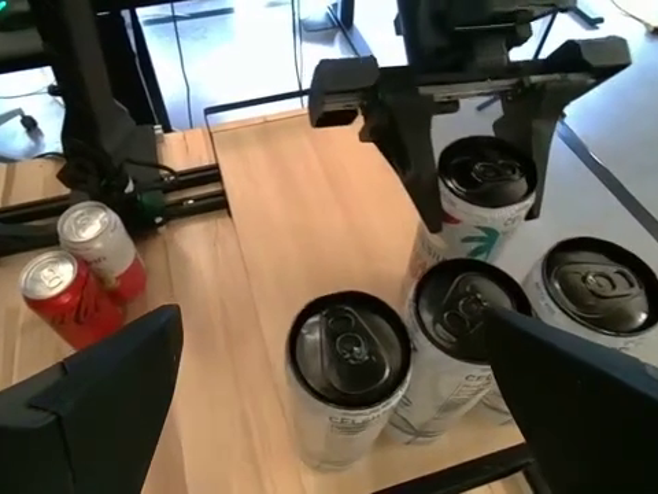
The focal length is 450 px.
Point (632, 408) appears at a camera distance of 0.069 meters.
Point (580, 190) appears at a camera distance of 1.851 meters.
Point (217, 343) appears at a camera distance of 0.509 meters.
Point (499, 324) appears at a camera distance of 0.103 meters.
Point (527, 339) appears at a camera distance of 0.092 meters.
